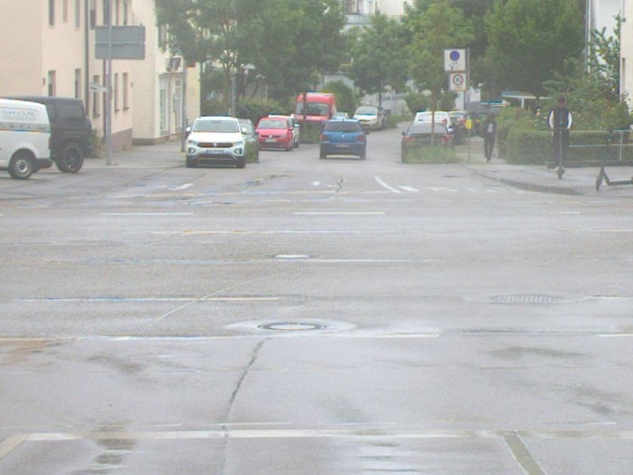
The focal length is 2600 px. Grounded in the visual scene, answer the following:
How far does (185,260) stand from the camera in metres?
32.3

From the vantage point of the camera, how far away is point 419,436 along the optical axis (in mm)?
15816

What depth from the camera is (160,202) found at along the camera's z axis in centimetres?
4160

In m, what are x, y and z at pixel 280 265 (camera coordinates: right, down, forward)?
(-0.43, 0.33, 31.33)

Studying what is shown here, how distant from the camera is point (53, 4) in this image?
78.6 m

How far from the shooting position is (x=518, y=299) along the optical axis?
91.1 ft

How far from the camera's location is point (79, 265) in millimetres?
31632

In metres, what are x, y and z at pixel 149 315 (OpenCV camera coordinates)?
(-1.70, 0.78, 26.51)

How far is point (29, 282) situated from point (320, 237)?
668 centimetres

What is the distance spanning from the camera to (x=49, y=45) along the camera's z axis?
78.7 m

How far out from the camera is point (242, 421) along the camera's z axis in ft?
54.8

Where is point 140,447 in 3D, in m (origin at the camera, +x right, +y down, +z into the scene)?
(-1.03, 1.23, 15.37)

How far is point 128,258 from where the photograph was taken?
3260 centimetres
